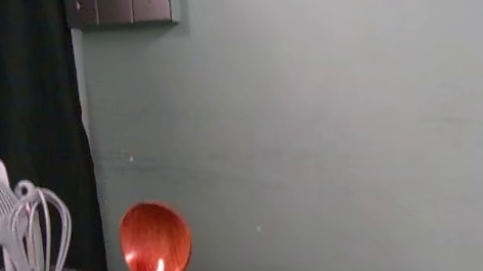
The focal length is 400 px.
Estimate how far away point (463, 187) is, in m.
0.740
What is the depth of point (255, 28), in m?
0.793
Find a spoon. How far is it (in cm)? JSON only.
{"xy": [154, 234], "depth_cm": 32.7}
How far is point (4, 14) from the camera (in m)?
0.801
